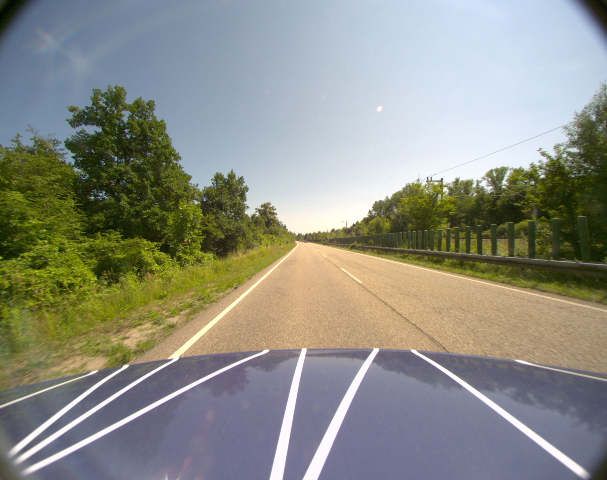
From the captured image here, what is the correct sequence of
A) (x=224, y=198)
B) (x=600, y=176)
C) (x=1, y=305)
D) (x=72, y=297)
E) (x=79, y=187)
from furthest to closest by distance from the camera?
(x=224, y=198) > (x=79, y=187) > (x=600, y=176) > (x=72, y=297) > (x=1, y=305)

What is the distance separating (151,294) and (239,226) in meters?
30.9

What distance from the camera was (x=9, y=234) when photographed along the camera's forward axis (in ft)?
15.0

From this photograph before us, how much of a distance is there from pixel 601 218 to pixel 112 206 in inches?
1150

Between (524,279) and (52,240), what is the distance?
14064 millimetres

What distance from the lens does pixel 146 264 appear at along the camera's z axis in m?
7.63

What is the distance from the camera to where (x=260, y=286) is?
8224 millimetres

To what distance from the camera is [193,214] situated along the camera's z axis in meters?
11.9

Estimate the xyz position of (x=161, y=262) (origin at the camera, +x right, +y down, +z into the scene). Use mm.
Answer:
(-5601, 781, 8307)

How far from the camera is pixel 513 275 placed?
749 cm

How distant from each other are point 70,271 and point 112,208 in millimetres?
16645

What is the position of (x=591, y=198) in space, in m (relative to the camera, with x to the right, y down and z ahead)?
(10.39, -1.59, 7.73)

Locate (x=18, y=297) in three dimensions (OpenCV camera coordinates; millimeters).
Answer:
(-5874, 1124, 4377)

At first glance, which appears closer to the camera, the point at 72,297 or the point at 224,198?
the point at 72,297

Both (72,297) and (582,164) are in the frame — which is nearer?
(72,297)

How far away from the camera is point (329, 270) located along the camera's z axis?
11.6 meters

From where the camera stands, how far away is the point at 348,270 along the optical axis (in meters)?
11.3

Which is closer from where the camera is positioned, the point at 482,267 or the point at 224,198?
the point at 482,267

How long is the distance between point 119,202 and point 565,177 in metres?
29.2

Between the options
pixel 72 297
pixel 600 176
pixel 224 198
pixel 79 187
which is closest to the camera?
pixel 72 297

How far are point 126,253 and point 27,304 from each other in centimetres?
282

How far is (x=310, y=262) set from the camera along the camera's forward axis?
16.2 m

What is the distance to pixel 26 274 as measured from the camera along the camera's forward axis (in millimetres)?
4883
